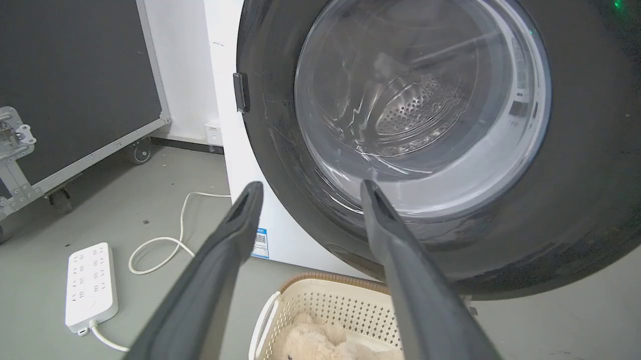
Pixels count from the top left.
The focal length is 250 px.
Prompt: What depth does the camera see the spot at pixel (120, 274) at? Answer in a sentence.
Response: Seen from the camera, the spot at pixel (120, 274) lies at a depth of 62.5 centimetres.

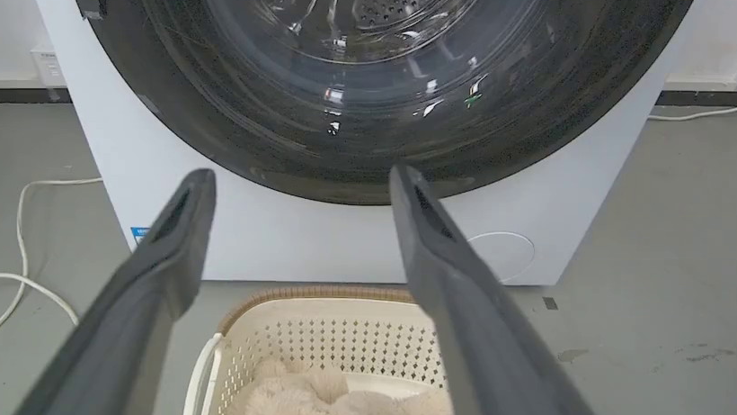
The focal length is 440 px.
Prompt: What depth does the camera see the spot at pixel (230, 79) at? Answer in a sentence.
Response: Seen from the camera, the spot at pixel (230, 79) lies at a depth of 40.0 centimetres.

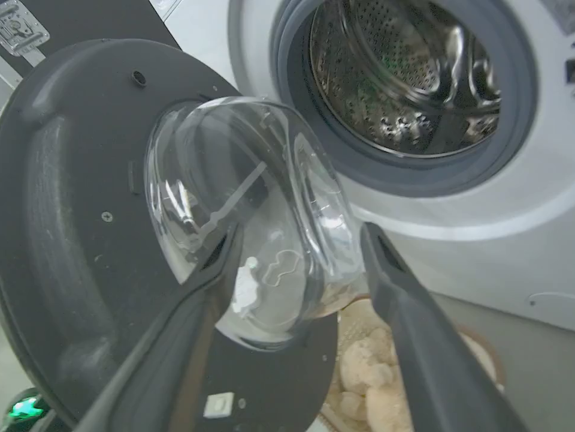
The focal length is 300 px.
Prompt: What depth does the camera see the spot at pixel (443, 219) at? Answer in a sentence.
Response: Seen from the camera, the spot at pixel (443, 219) lies at a depth of 45.2 centimetres.

